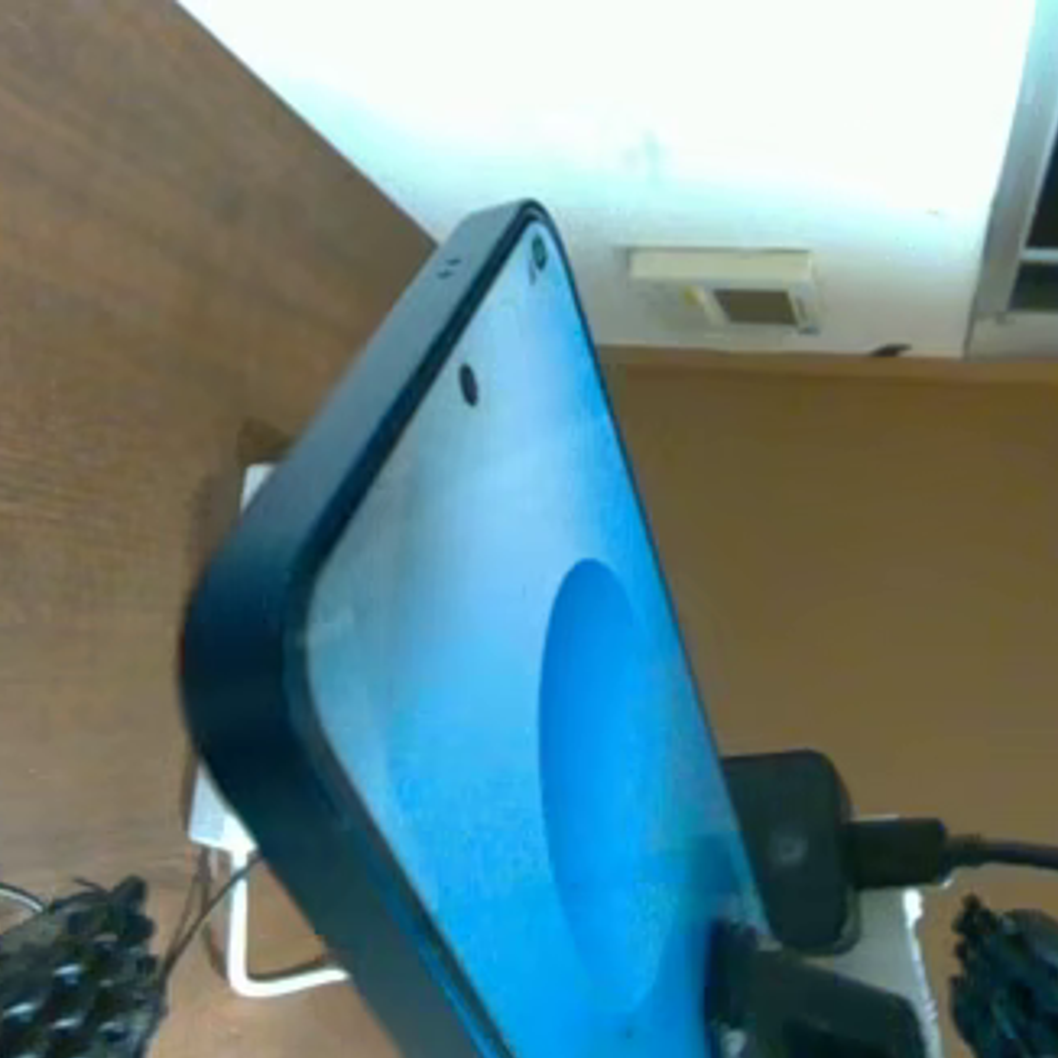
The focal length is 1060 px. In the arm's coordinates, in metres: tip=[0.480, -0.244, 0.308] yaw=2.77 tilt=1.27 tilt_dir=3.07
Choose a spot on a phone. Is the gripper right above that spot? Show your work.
Phone: at (449, 715)
Spot straight below the gripper: (565, 958)
Gap right in the picture ≈ -0.020 m
Gap up in the picture ≈ 0.029 m
Picture right, in the arm's axes = (cos(yaw), sin(yaw)) = (cos(2.77), sin(2.77)) = (-0.932, 0.363)
Picture up, in the arm's axes = (-sin(yaw), cos(yaw)) = (-0.363, -0.932)
Move = gap right × picture right + gap up × picture up = -0.020 × (-0.932, 0.363) + 0.029 × (-0.363, -0.932) = (0.008, -0.034) m
Target = tip + move = (0.480, -0.244) + (0.008, -0.034) = (0.488, -0.278) m
Distance to move = √(0.008² + (-0.034)²) = 0.035 m
Lined up (within 0.02 m)? 0.035 ≥ 0.02, so no
